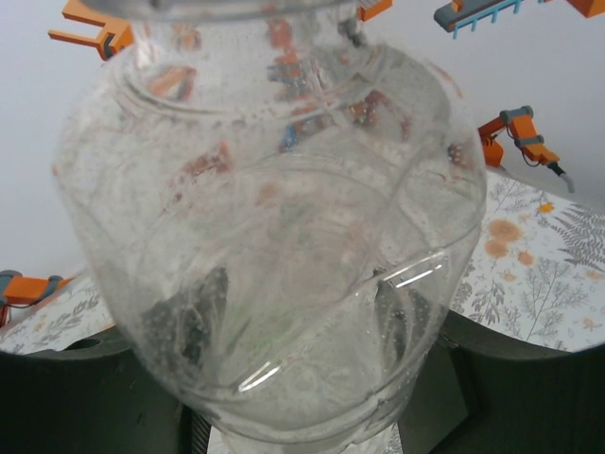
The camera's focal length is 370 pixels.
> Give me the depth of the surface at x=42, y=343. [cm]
51.3cm.
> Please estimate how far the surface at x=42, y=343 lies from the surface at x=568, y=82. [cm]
86.1cm.
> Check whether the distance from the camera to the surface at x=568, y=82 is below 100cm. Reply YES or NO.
YES.
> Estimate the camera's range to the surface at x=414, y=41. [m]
0.687m.
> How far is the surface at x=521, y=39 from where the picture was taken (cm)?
56.7cm.
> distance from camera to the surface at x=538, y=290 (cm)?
48.0cm.
